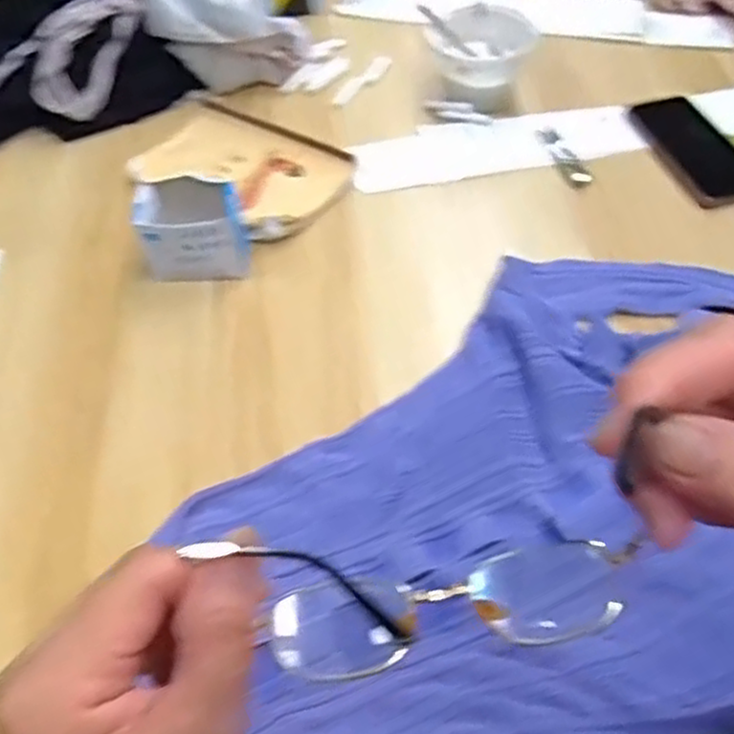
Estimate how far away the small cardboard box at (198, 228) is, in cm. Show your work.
Opposite edges: (133, 228), (247, 228)
Physical size ≈ 10.2 cm
Size in pixels = 247 - 133 = 114 px
Focal length ≈ 740 px
Distance from the camera = focal length * physical size / size in pixels = 740 * 10.2 / 114 = 66.2 cm
